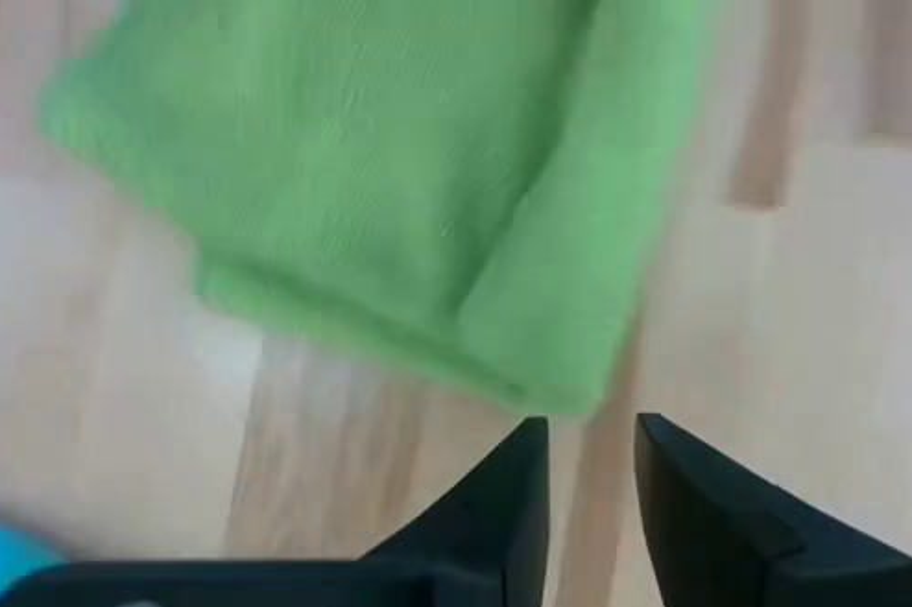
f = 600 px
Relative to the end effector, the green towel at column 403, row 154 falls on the left.
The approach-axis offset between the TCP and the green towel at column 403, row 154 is 74 millimetres.
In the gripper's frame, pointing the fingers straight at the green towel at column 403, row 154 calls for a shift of 46 millimetres left and 47 millimetres up.
